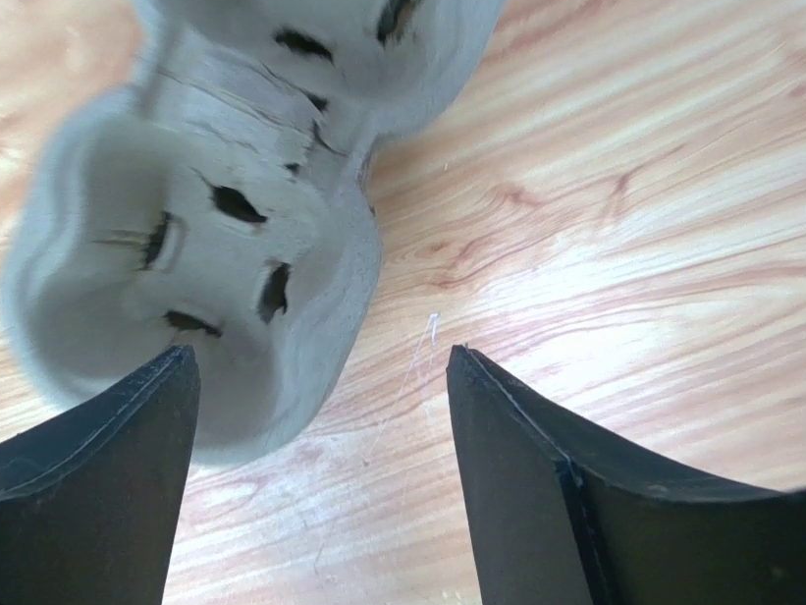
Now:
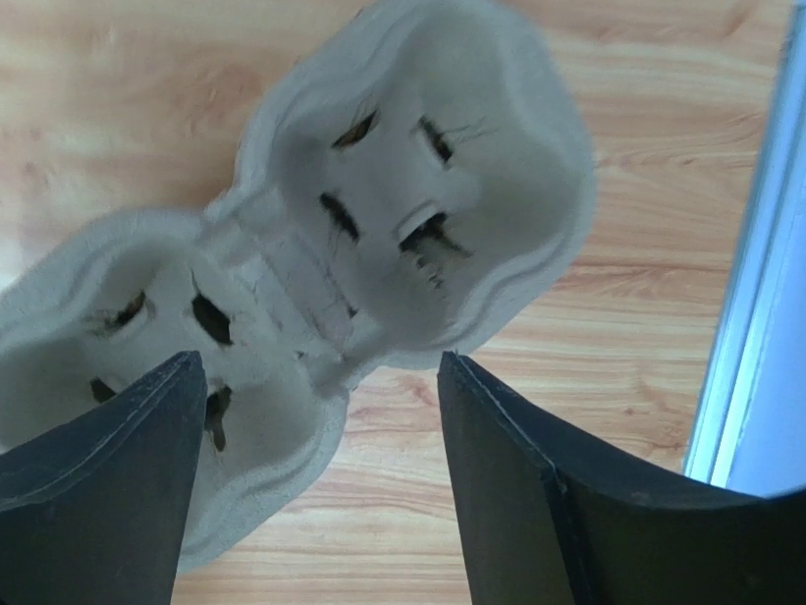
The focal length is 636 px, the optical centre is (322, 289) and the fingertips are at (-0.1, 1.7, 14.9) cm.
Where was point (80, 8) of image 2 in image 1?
[42, 28]
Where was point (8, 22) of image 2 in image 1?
[3, 74]
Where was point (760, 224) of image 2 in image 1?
out of view
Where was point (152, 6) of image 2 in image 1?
out of view
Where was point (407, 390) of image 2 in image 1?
[503, 203]
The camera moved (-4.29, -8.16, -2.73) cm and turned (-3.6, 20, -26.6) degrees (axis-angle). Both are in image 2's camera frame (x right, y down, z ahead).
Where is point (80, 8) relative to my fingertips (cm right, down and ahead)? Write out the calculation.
In image 1: (42, 28)
Lens distortion: small
With the camera's turn undone = (42, 28) rotated by (3.6, -20, 26.6) degrees = (-77, -265)
Disparity in y = -265 − 8 = -273 px
Pixels from centre = -265 − 289 = -554 px
Depth = (focal length × move down − pixels from centre × move ahead) ÷ disparity = (636 × (-8.16) − (-554) × (-2.73)) ÷ (-273) = (-5189.76 − 1512.42) ÷ (-273) = -6702.18 ÷ (-273) = 24.6 cm
Right of the camera = (x − centre x) × depth ÷ focal length = (80 − 322) × 24.6 ÷ 636 = -9.4 cm
Down from the camera = (y − centre y) × depth ÷ focal length = (8 − 289) × 24.6 ÷ 636 = -10.9 cm
Offset = (right, down, depth) − fingertips = (-9.4, -10.9, 24.6) − (-0.1, 1.7, 14.9) = (-9.3, -12.6, 9.7) cm
If I closed now, would that point be between the fingertips? no
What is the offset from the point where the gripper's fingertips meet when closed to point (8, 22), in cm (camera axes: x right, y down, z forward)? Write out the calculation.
In image 1: (3, 74)
Lens distortion: small
With the camera's turn undone = (3, 74) rotated by (3.6, -20, 26.6) degrees = (-158, -250)
Disparity in y = -250 − 22 = -272 px
Pixels from centre = -250 − 289 = -539 px
Depth = (focal length × move down − pixels from centre × move ahead) ÷ disparity = (636 × (-8.16) − (-539) × (-2.73)) ÷ (-272) = (-5189.76 − 1471.47) ÷ (-272) = -6661.23 ÷ (-272) = 24.5 cm
Right of the camera ≈ -12.3 cm
Down from the camera ≈ -10.4 cm
Offset = (right, down, depth) − fingertips = (-12.3, -10.4, 24.5) − (-0.1, 1.7, 14.9) = (-12.2, -12.1, 9.6) cm
If I closed now, would that point be between the fingertips? no
